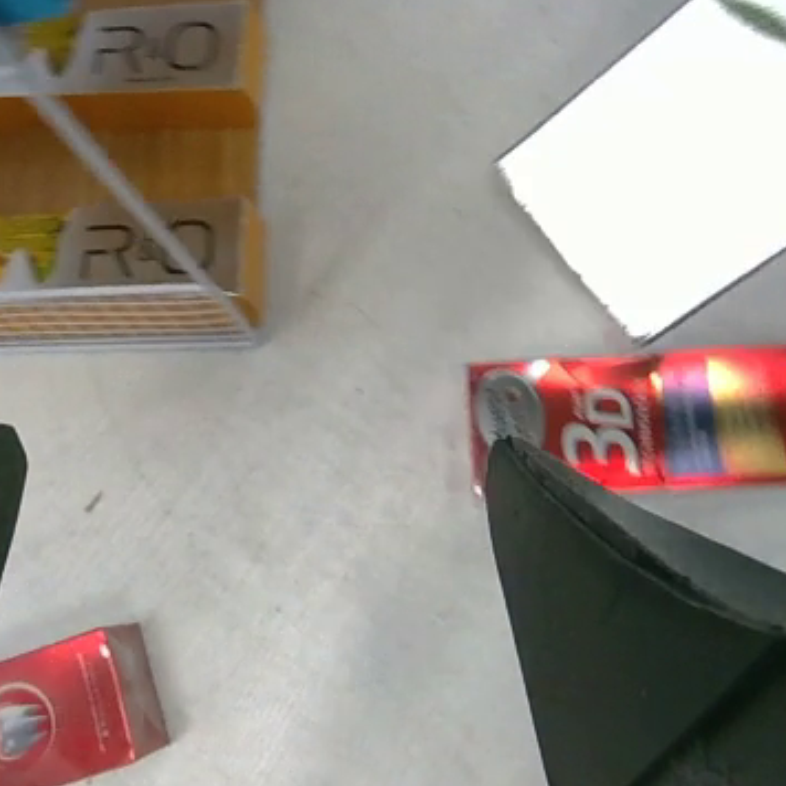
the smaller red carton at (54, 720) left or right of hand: Left.
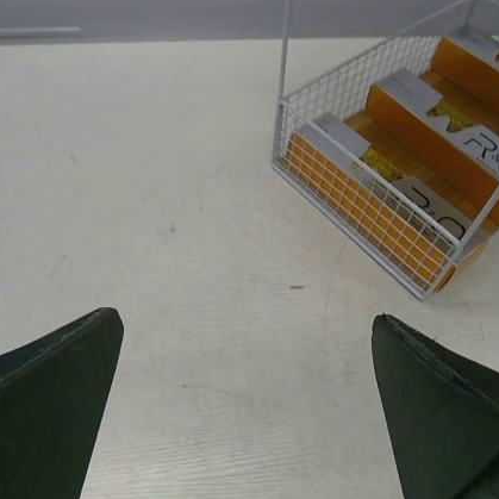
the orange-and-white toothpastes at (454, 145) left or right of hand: Right.
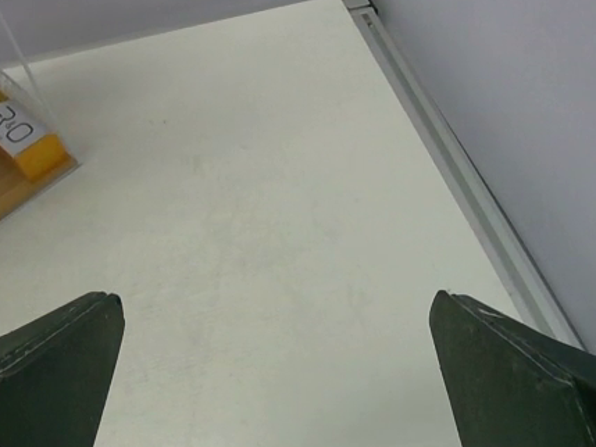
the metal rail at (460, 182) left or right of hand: Right.
